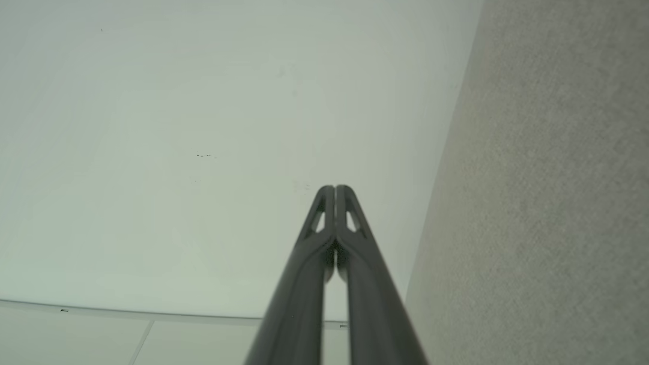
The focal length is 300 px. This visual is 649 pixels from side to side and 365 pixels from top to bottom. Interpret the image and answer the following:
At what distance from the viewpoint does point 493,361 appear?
9.88 inches

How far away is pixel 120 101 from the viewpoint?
2.125ft

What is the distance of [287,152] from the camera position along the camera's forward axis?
0.702 m

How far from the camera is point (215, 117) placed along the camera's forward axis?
659mm

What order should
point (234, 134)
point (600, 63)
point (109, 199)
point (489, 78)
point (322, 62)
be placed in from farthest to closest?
1. point (109, 199)
2. point (234, 134)
3. point (322, 62)
4. point (489, 78)
5. point (600, 63)

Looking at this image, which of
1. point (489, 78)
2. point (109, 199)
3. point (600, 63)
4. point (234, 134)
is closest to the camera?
point (600, 63)

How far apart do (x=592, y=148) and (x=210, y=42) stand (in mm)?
607

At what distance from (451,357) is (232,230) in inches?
26.44

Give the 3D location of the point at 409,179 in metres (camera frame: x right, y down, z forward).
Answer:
(0.214, -0.008, 0.728)

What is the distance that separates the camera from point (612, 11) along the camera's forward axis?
137 millimetres

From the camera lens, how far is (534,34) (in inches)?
7.81

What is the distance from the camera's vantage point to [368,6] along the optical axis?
0.509 meters

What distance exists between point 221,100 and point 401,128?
1.301 feet

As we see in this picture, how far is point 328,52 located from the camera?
0.560m

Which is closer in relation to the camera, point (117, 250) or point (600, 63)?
point (600, 63)

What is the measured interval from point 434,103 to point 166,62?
55.8cm

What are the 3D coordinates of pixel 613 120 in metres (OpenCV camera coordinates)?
(0.147, -0.032, 0.138)

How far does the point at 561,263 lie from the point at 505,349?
10.4 cm

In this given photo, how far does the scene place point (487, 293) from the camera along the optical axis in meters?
0.262

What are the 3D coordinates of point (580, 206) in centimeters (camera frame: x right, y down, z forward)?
(14.7, 1.4, 16.0)

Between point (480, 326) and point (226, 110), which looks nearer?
point (480, 326)

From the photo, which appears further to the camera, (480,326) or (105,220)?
(105,220)

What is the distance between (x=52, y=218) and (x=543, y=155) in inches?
43.97
